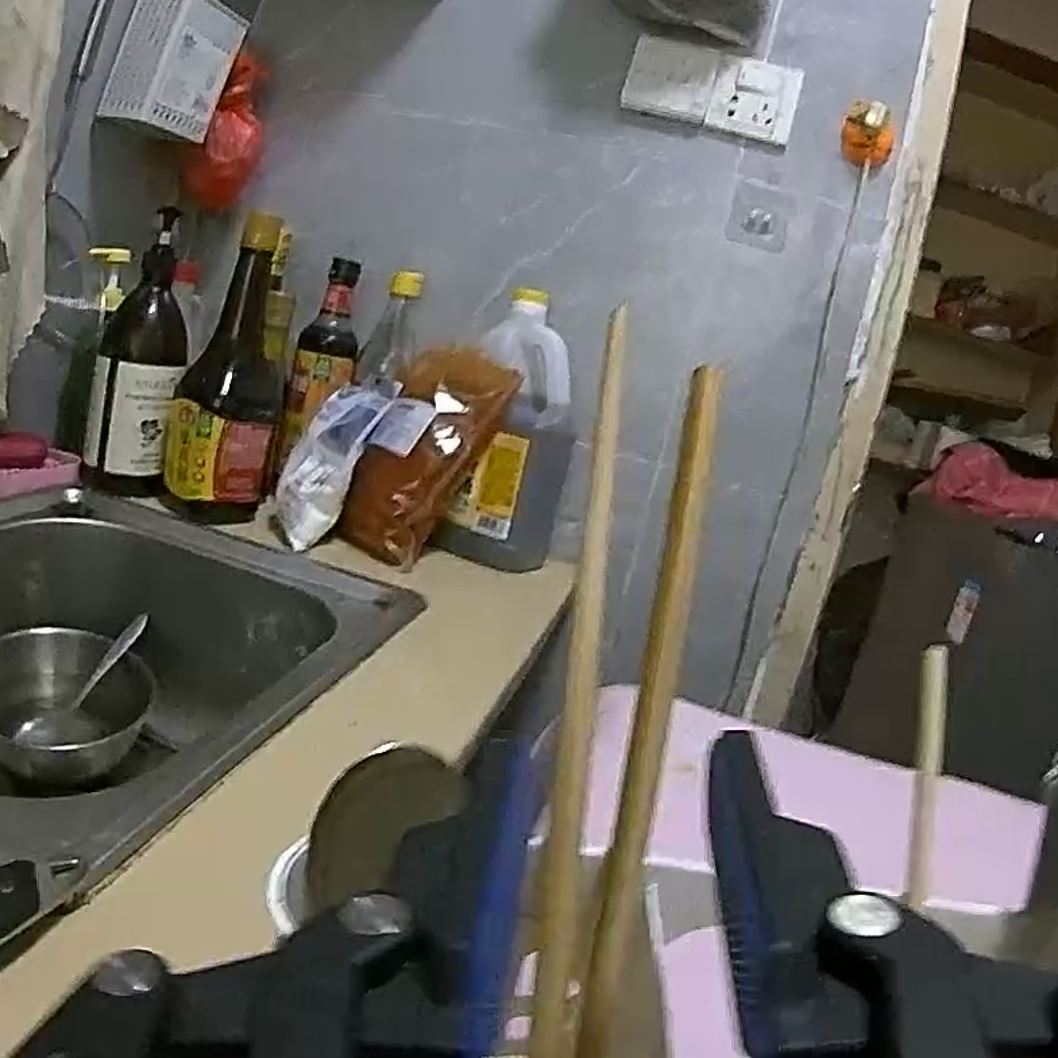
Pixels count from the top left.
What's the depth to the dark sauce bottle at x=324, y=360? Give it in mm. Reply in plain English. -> 758 millimeters.
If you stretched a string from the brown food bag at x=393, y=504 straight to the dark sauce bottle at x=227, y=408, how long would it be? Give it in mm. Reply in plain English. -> Around 165 millimeters, point to point.
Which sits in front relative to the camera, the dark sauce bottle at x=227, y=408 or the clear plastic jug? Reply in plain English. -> It's the dark sauce bottle.
